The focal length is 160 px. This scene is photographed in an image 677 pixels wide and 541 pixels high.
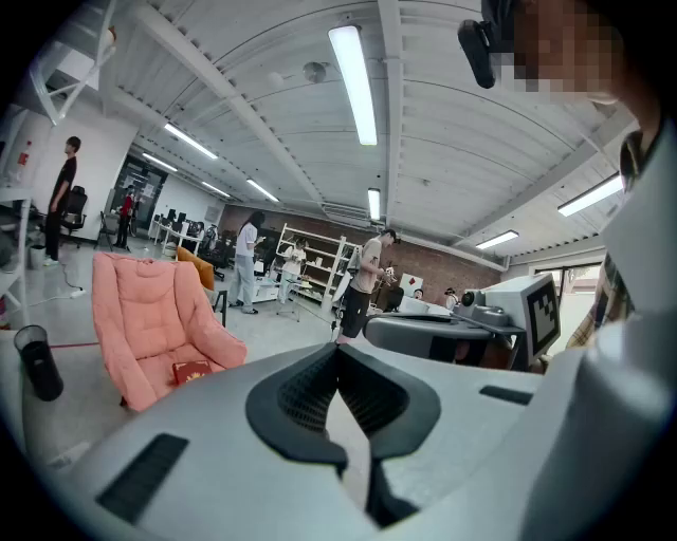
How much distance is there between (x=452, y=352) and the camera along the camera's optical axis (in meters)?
0.100

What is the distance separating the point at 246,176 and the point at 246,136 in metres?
1.964

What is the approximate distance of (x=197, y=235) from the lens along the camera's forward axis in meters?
3.346

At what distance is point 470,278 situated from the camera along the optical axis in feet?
12.398

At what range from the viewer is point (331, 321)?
11.133 ft

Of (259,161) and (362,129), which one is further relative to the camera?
(259,161)

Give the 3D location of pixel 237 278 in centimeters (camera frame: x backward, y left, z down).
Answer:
(-236.4, 162.8, 18.8)

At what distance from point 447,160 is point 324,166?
2.131 metres

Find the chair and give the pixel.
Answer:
[142, 317]

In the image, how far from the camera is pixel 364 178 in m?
2.783

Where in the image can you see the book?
(193, 372)

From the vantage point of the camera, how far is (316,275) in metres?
4.577

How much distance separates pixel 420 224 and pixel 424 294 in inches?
73.76

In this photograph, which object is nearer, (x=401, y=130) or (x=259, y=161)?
(x=401, y=130)

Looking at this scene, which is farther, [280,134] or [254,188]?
[254,188]

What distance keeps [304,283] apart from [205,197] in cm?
488.3

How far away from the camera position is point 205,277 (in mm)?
1062

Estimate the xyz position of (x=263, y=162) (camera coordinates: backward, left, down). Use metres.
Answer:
(-3.040, 1.648, -2.375)

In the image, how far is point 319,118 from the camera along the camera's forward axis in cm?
163.2
